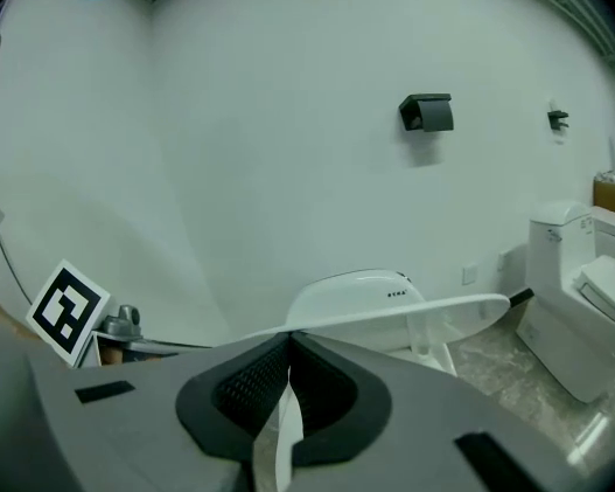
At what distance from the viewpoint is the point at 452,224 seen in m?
0.617

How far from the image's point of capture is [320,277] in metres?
0.746

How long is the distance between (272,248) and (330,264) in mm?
253

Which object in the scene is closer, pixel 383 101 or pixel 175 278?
pixel 383 101

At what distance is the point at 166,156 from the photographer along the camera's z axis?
654 millimetres

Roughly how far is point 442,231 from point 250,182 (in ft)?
2.646

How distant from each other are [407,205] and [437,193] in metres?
0.133

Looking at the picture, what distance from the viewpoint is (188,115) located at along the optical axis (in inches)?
23.11

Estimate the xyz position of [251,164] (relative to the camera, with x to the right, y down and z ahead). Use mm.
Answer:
(-219, -326, 637)

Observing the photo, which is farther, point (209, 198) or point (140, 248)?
point (209, 198)

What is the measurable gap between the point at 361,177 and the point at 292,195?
0.267 m

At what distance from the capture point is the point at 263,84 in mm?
533

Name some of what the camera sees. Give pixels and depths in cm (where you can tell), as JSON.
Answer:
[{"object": "lid", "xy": [407, 314]}, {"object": "black box", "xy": [426, 113], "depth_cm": 43.7}]

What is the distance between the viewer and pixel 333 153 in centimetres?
59.7

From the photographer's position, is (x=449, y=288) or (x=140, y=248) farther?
(x=449, y=288)

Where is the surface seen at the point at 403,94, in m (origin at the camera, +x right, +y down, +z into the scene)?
(0.372, -0.562, 0.497)

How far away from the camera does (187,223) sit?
747 mm

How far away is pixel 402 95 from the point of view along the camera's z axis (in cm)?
50.0
